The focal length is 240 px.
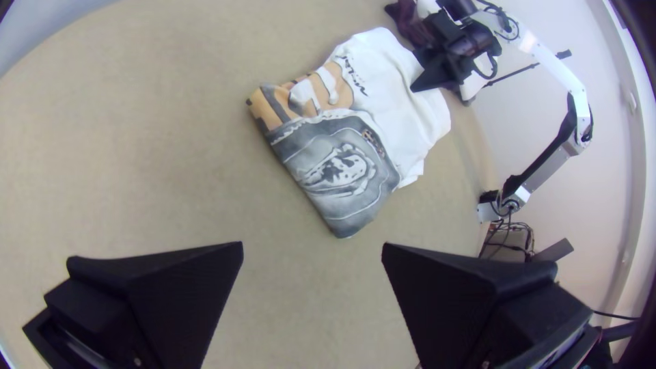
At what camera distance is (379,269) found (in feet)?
0.98

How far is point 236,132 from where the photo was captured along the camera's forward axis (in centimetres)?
23.4

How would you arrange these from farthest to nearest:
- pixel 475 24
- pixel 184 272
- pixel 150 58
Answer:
pixel 475 24 > pixel 150 58 > pixel 184 272

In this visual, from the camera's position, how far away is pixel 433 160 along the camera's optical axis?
41.4 centimetres

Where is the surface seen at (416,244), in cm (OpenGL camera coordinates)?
(16.9, -8.9, -34.6)

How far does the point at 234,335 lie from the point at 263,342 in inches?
1.29

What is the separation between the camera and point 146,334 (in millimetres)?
41

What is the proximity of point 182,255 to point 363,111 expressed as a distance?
251mm

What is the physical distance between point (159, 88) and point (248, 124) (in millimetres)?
111

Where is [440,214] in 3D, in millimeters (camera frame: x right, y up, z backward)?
(244, -47, -397)

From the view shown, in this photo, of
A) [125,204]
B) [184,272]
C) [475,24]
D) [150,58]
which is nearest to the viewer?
[184,272]

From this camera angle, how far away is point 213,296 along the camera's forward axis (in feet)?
0.26

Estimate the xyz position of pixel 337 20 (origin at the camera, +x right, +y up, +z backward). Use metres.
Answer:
(0.048, 0.315, -0.356)

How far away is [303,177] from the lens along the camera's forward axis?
23.0 centimetres

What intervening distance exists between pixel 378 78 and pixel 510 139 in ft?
5.85

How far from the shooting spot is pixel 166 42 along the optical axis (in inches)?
8.01

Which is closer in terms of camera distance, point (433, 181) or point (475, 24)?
point (475, 24)

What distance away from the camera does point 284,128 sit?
219 mm

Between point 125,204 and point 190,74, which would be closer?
point 125,204

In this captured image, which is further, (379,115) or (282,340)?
(379,115)

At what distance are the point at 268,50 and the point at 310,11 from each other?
0.15 meters

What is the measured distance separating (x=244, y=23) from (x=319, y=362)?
0.46m

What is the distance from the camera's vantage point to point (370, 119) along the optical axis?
26.9 centimetres
